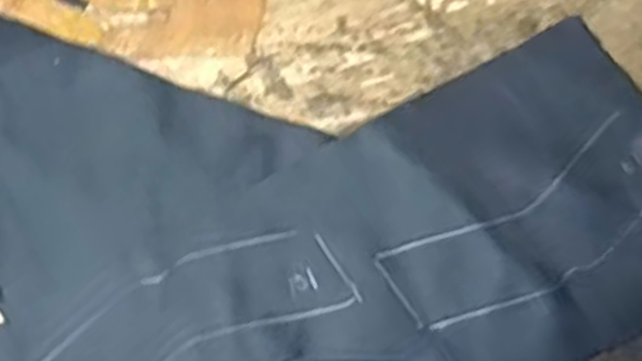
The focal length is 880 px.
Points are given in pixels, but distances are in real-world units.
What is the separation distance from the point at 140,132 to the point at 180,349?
0.343 ft

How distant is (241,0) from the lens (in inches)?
17.10

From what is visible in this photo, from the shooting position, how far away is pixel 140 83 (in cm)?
41.4

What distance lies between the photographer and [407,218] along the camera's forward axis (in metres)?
0.41

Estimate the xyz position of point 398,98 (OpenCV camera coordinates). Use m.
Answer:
(0.036, -0.039, 0.431)

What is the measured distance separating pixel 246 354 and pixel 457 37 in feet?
0.62

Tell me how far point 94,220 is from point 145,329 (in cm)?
5.6

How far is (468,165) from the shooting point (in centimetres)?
42.0

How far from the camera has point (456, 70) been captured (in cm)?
43.8

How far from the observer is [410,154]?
1.366 ft

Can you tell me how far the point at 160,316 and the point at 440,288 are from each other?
0.12 metres

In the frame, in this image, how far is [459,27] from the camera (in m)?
0.45

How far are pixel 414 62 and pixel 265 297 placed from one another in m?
0.14

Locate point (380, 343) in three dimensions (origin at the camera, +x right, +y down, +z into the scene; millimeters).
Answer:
(25, 72, 390)

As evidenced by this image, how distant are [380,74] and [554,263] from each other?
119 millimetres

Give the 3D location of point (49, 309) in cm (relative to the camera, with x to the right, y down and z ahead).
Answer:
(-12.0, 5.8, 37.5)

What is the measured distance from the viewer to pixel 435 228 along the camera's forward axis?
0.41 meters

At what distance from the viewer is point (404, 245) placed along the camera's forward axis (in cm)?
40.3
